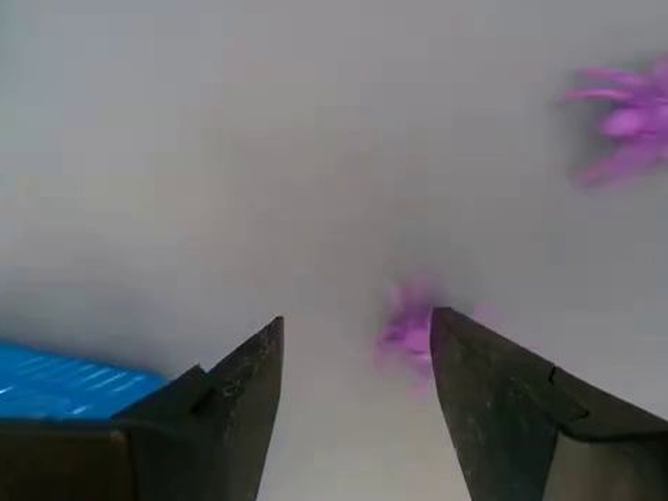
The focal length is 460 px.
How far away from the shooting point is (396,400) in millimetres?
136

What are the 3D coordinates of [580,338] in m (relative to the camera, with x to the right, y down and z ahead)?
(0.062, 0.022, 0.118)

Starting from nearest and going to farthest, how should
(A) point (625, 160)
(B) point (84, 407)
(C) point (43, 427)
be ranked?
(C) point (43, 427) < (A) point (625, 160) < (B) point (84, 407)

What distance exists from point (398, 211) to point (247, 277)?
0.164 feet

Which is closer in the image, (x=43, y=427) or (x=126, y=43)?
(x=43, y=427)

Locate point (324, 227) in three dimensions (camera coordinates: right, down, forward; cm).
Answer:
(-0.3, -0.6, 12.9)

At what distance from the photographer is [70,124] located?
14.5 cm

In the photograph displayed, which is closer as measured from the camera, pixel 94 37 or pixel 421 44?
pixel 421 44

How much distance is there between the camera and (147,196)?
0.143 meters

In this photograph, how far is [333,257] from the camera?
0.131 m

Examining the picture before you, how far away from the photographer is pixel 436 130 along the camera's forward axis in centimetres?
11.6

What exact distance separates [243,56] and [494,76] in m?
0.065

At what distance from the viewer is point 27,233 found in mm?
161

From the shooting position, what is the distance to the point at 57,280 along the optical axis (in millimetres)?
162

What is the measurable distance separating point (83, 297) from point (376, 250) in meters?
0.107

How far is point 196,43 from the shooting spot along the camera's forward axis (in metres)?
0.127

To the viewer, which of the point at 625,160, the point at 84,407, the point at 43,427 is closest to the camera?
the point at 43,427

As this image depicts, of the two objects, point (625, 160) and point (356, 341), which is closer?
point (625, 160)

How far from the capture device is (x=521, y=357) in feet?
0.259

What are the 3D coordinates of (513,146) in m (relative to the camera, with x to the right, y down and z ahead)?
(0.043, -0.025, 0.112)

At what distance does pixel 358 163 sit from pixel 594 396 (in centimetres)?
7.8

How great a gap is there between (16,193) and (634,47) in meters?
0.187

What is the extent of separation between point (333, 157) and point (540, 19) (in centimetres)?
5.7
